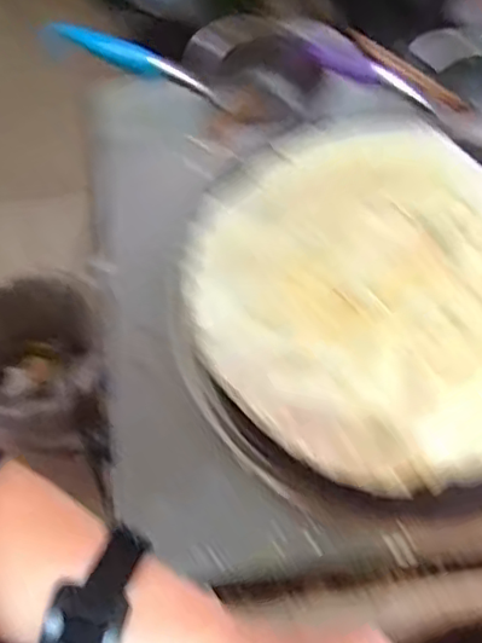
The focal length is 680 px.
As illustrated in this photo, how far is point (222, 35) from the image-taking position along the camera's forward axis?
2.818 feet

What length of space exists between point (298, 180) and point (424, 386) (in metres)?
0.207

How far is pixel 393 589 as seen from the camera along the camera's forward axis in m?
0.517

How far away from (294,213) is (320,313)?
9.2 centimetres

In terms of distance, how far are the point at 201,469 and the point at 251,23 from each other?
585mm

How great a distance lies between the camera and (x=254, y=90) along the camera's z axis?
88.9 cm

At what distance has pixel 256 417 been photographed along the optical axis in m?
0.544

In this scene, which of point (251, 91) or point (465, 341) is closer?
point (465, 341)

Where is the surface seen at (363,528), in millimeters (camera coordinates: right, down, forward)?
(99, 169, 544)

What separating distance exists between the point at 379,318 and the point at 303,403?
0.098 metres

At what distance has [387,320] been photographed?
22.51 inches

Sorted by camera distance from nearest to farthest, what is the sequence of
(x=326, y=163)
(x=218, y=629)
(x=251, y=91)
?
(x=218, y=629)
(x=326, y=163)
(x=251, y=91)

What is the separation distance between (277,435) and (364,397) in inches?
3.02

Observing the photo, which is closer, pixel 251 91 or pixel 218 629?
pixel 218 629

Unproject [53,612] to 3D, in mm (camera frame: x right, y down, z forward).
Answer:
(-86, 133, 299)

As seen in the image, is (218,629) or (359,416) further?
(359,416)

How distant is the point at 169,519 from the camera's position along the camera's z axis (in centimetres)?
53.1

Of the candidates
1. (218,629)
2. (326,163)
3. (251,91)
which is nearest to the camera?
(218,629)

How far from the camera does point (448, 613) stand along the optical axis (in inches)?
19.74

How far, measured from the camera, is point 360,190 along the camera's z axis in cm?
60.5

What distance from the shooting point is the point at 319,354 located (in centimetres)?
55.9

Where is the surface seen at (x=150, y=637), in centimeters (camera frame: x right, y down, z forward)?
(-4.2, 14.7, 30.4)

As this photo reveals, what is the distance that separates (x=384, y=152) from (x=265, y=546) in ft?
1.181
